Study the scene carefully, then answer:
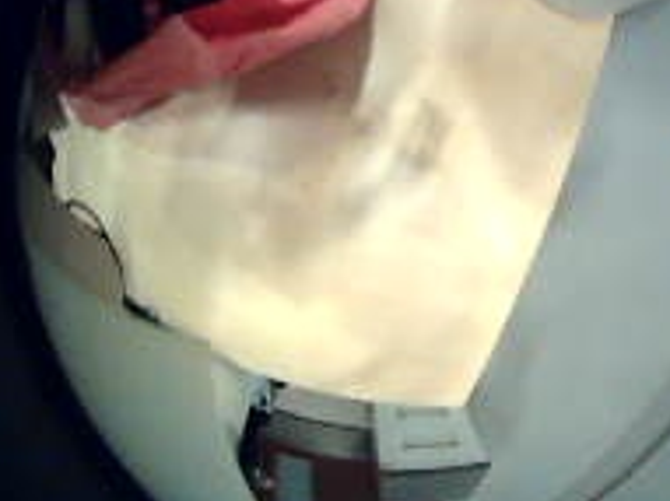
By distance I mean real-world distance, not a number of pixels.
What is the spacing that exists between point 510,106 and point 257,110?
24.3cm

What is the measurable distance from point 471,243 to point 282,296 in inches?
8.13

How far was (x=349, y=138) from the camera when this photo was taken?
23.1cm

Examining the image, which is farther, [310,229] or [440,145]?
[310,229]

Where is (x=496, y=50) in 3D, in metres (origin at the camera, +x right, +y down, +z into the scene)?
(0.131, -0.185, 0.165)

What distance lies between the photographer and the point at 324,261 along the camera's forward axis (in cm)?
28.3

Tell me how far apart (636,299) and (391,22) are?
72.7cm

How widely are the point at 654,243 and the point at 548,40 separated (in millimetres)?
551

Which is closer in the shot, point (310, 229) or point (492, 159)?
point (492, 159)

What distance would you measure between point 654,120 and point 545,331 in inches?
27.95

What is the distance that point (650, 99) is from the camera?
237 mm

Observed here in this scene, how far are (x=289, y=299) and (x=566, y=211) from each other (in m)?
0.778

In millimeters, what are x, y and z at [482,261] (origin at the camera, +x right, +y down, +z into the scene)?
(148, 18, 255)

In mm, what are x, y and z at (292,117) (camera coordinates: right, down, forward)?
(-46, -112, 234)

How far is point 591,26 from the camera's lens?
4.54 inches

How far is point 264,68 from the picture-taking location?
0.731ft

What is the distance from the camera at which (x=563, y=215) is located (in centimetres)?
59.4

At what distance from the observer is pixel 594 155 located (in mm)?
456

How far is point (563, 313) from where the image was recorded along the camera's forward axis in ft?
1.908

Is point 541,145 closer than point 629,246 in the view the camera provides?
Yes

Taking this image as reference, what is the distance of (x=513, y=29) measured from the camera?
150 mm
